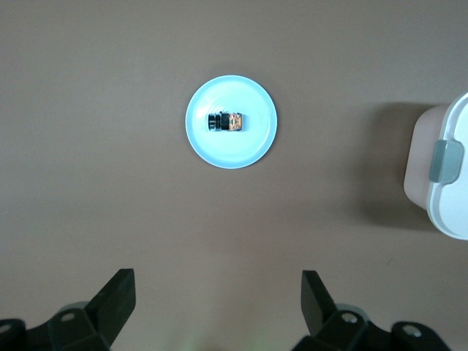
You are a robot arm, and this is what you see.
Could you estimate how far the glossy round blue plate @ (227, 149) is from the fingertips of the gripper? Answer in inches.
17.6
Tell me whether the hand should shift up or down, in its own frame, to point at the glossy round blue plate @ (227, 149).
up
